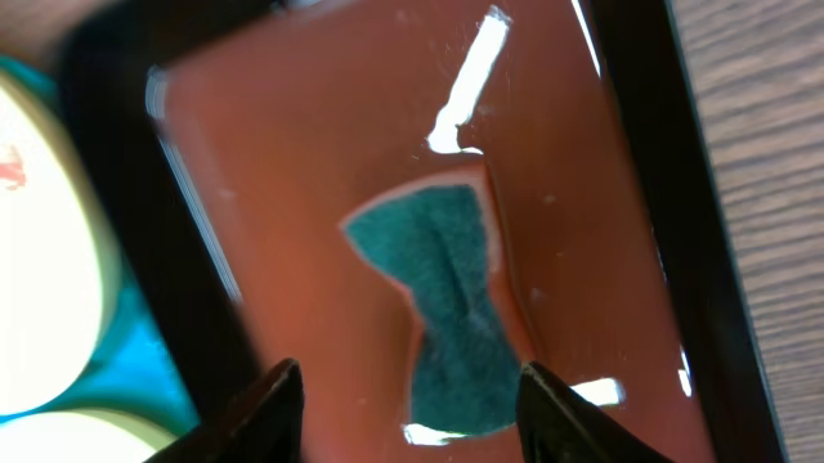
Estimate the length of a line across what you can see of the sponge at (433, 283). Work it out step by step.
Real span ≈ 9.0 cm
Edge pixels: (404, 196), (484, 434)
Apparent span = √((484 − 404)² + (434 − 196)²) = 251 px
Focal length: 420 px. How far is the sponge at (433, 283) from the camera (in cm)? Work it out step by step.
Distance from the camera = focal length × real span ÷ apparent span = 420 × 9.0 ÷ 251 = 15.1 cm
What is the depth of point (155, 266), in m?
0.162
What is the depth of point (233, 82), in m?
0.165
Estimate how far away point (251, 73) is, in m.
0.163
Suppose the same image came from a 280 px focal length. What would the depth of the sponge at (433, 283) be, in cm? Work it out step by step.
Distance from the camera = focal length × real span ÷ apparent span = 280 × 9.0 ÷ 251 = 10.0 cm
